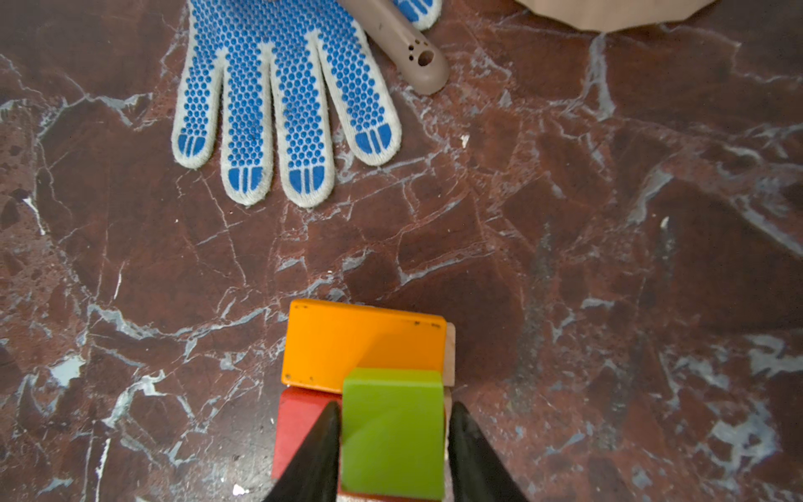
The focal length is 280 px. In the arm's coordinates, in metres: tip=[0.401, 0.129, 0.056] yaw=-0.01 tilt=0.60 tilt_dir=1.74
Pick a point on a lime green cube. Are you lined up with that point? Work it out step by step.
Lime green cube: at (394, 434)
Spot straight below the gripper: (387, 415)
Gap right in the picture ≈ 0.003 m
Gap up in the picture ≈ -0.001 m
Picture right, in the arm's axes = (cos(yaw), sin(yaw)) = (cos(-0.01), sin(-0.01)) = (1.000, -0.010)
Picture up, in the arm's axes = (-sin(yaw), cos(yaw)) = (0.010, 1.000)
Move = gap right · picture right + gap up · picture up = 0.003 · (1.000, -0.010) + (-0.001) · (0.010, 1.000) = (0.003, -0.001) m
New position = tip + move = (0.401, 0.129) + (0.003, -0.001) = (0.404, 0.128) m
Length of the move = √(0.003² + (-0.001)²) = 0.003 m
Lined up (within 0.02 m)? 0.003 < 0.02, so yes
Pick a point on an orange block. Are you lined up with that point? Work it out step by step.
Orange block: at (364, 344)
Spot straight below the gripper: (387, 415)
Gap right in the picture ≈ -0.008 m
Gap up in the picture ≈ 0.021 m
Picture right, in the arm's axes = (cos(yaw), sin(yaw)) = (cos(-0.01), sin(-0.01)) = (1.000, -0.010)
Picture up, in the arm's axes = (-sin(yaw), cos(yaw)) = (0.010, 1.000)
Move = gap right · picture right + gap up · picture up = -0.008 · (1.000, -0.010) + 0.021 · (0.010, 1.000) = (-0.008, 0.021) m
New position = tip + move = (0.401, 0.129) + (-0.008, 0.021) = (0.393, 0.150) m
Length of the move = √((-0.008)² + 0.021²) = 0.022 m
Lined up (within 0.02 m)? 0.022 ≥ 0.02, so no
